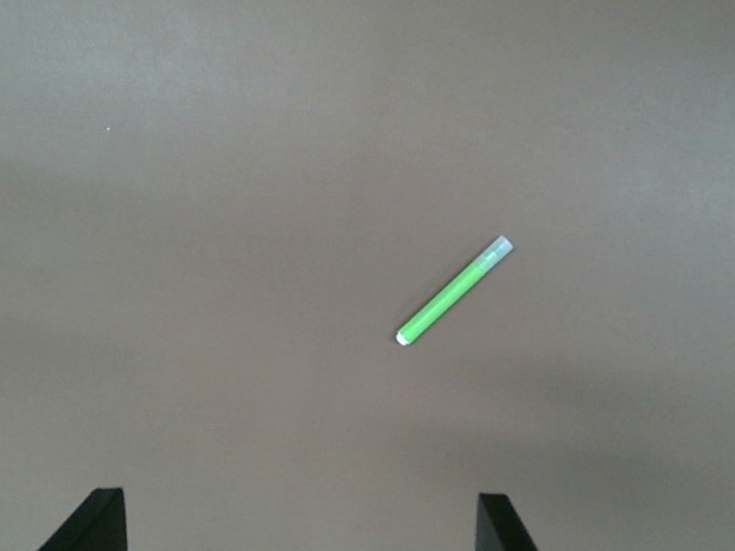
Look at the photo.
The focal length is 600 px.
The spot at column 138, row 215 has a depth from the camera of 540 mm.
The camera is separated from the spot at column 346, row 374 by 560 mm.
The camera is separated from the spot at column 394, row 233 by 541 mm.
